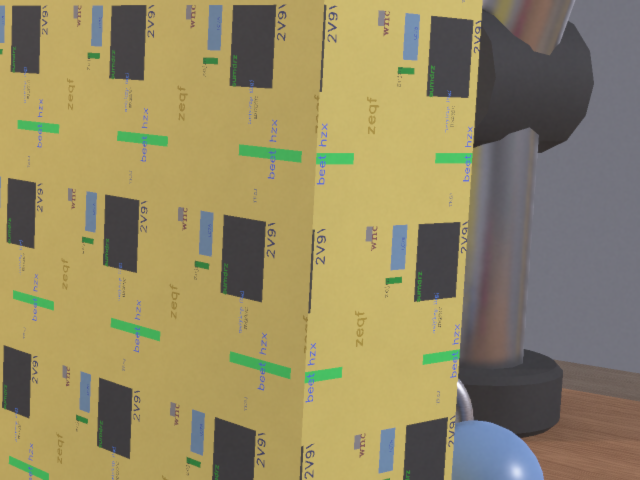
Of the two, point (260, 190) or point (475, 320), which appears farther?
point (475, 320)

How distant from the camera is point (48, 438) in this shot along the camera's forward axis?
40.4 cm

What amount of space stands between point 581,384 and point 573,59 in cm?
428.1

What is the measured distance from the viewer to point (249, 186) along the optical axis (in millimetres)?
333

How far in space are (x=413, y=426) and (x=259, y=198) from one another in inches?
2.84

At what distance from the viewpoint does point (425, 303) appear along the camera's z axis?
0.348m

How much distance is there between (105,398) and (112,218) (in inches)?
1.99

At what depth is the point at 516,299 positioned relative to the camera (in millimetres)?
766

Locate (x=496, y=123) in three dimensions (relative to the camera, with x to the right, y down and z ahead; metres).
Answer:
(0.094, -0.062, 0.731)

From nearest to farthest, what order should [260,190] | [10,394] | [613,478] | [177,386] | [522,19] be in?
[260,190] < [177,386] < [10,394] < [613,478] < [522,19]

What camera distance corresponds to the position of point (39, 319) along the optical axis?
405 mm

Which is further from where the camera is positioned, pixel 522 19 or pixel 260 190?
pixel 522 19

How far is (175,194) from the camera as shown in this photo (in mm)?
355

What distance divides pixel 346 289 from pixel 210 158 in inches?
1.95

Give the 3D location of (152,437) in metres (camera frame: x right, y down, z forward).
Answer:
(-0.045, 0.053, 0.367)

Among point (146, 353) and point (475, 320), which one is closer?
point (146, 353)

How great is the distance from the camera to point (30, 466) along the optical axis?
1.353 ft

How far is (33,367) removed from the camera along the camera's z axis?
409 millimetres

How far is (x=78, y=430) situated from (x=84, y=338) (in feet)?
0.089

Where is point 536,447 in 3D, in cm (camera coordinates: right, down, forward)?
(11.6, 11.2, 73.6)

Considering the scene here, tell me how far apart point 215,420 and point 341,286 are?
5.1cm

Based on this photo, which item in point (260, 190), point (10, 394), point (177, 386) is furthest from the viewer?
point (10, 394)

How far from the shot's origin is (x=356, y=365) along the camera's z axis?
0.333 m
